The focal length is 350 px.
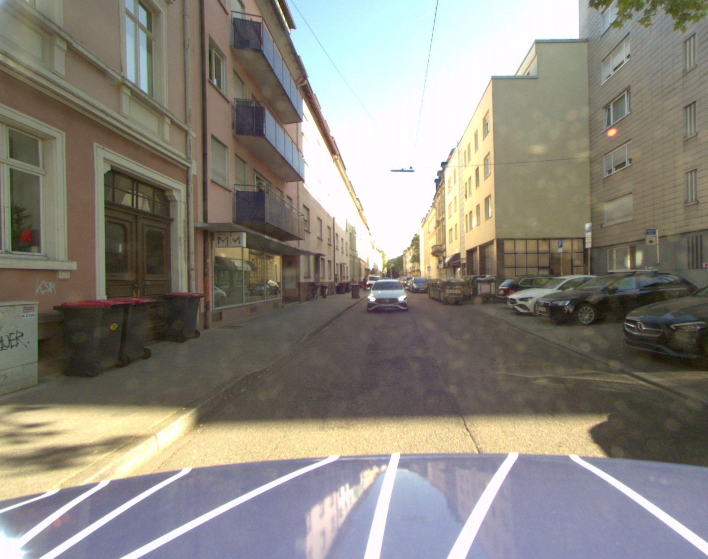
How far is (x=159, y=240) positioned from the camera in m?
8.48

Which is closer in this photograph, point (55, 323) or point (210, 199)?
point (55, 323)

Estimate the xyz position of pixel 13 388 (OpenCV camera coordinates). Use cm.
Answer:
(-407, 132, 480)

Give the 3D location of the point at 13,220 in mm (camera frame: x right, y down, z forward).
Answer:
(-4794, -851, 5670)

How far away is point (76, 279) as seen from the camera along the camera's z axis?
20.2 ft

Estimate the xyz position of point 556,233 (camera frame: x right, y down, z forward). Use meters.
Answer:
(12.65, -2.86, 20.12)

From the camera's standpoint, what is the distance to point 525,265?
20691 millimetres

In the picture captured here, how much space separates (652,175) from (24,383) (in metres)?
21.7

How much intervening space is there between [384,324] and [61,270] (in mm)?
8411

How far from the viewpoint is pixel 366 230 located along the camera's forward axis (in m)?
66.2

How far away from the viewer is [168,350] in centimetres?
786

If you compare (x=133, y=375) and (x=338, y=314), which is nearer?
(x=133, y=375)

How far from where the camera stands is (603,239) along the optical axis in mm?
18644

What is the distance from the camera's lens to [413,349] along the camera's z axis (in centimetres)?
784

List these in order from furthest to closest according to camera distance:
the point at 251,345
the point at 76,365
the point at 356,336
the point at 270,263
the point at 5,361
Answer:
the point at 270,263
the point at 356,336
the point at 251,345
the point at 76,365
the point at 5,361

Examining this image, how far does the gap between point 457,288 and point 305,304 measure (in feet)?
27.6

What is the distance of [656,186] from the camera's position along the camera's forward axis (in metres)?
14.5

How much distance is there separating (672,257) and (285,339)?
16.8 m

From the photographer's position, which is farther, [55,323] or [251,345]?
[251,345]

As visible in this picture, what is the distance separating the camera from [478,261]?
2518cm

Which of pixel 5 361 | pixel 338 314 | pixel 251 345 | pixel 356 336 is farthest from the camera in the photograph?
pixel 338 314

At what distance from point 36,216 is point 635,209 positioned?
2163cm

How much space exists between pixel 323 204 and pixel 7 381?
74.1 ft
